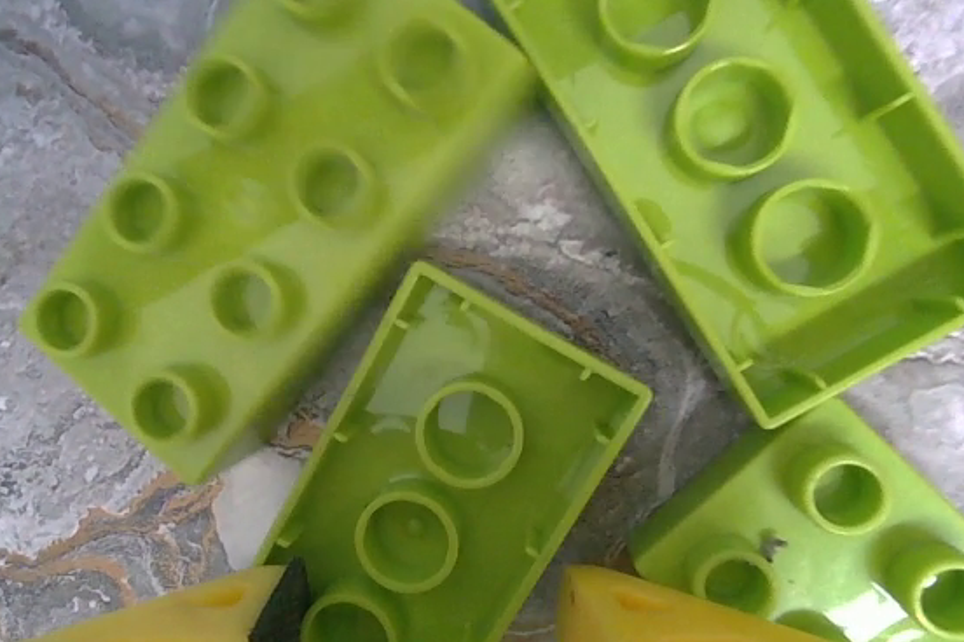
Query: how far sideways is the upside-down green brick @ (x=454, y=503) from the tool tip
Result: 0.3 centimeters to the right.
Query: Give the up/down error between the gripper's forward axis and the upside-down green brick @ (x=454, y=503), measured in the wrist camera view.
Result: 1.8 centimeters up.
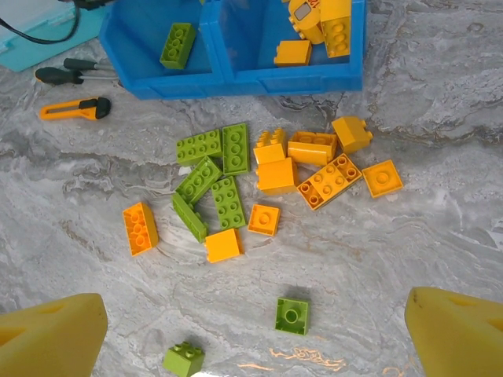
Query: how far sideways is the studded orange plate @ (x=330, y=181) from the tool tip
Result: 8.3 centimeters to the right.
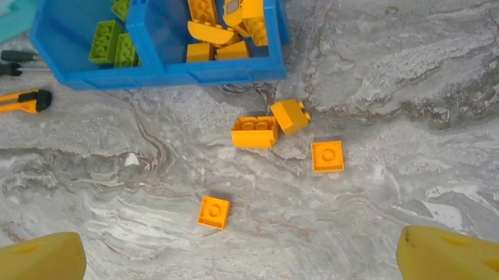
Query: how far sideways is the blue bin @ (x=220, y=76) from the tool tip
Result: 2.0 centimeters to the left.
